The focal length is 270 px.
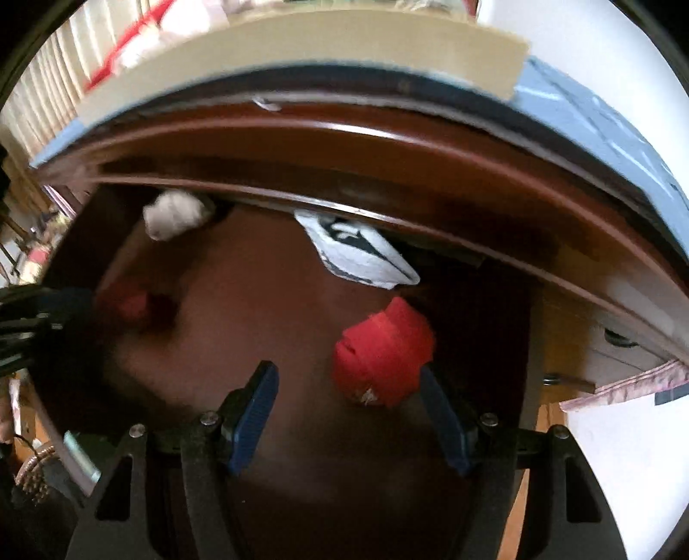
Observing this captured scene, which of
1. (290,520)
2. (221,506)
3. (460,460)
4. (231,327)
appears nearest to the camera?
(221,506)

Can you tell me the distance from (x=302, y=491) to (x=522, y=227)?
18.5 cm

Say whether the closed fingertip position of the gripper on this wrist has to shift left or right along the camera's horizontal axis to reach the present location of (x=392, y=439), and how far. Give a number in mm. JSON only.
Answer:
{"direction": "right", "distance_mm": 29}

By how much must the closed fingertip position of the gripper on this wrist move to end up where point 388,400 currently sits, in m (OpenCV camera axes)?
(0.024, 0.025, 0.019)

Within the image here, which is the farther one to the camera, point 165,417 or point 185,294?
point 185,294

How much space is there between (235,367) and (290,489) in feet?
0.31

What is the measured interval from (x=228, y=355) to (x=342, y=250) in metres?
0.12

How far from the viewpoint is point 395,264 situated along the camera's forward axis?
0.14m

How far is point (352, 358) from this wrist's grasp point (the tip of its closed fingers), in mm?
26

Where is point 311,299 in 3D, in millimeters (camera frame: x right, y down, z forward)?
(-26, 2, 199)

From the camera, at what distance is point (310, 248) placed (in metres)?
0.22

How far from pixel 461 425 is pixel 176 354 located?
204 millimetres

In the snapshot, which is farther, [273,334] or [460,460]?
[273,334]

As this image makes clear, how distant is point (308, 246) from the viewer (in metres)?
0.22

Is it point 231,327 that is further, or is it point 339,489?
point 231,327

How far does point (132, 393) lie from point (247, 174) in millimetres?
204

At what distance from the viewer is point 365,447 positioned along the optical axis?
15.2cm

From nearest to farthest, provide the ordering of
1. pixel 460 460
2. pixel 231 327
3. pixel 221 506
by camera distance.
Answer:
pixel 221 506 → pixel 460 460 → pixel 231 327

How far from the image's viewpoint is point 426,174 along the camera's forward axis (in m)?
0.07

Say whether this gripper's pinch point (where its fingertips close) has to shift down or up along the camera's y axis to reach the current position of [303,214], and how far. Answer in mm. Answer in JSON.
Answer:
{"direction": "up", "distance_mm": 83}

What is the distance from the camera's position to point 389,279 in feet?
0.53

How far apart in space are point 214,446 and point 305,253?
0.17m

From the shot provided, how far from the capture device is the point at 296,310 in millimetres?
195

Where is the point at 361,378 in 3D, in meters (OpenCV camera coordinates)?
(0.009, 0.047, 0.150)

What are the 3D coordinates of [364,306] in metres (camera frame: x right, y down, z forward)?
(0.013, 0.007, 0.196)

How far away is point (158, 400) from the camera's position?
16.1cm

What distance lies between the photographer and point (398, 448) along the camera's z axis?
0.15 metres
